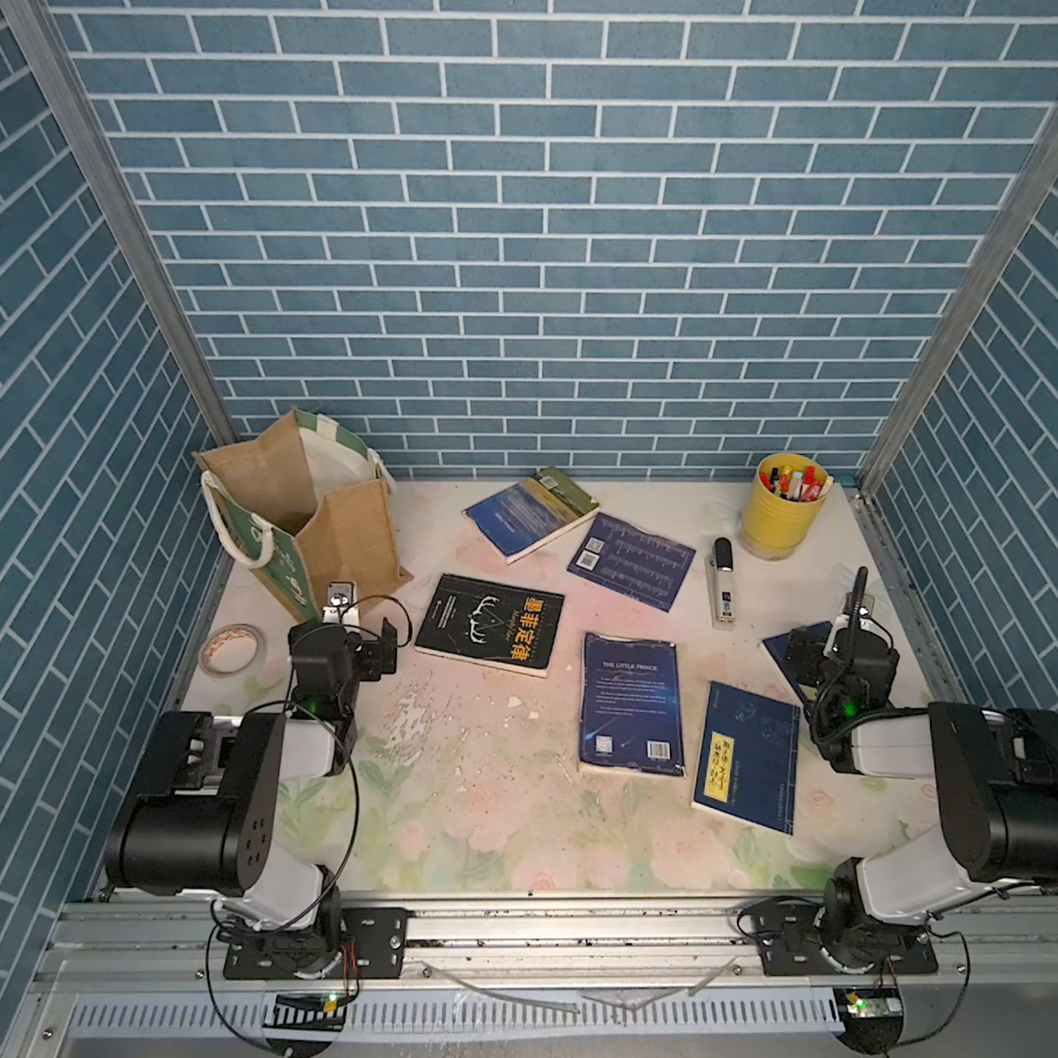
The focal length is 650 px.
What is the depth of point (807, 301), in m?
0.994
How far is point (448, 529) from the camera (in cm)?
115.7
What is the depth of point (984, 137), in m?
0.818
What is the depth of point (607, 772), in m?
0.877
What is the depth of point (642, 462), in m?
1.249
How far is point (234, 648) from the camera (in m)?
0.996
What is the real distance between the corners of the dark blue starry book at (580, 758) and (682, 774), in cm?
14.0
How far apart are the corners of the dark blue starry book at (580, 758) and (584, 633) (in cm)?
18.6
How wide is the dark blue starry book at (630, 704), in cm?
14.7
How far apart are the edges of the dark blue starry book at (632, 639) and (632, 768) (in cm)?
19.4
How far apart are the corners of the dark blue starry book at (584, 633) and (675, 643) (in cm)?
14.1
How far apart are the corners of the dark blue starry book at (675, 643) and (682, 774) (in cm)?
19.8
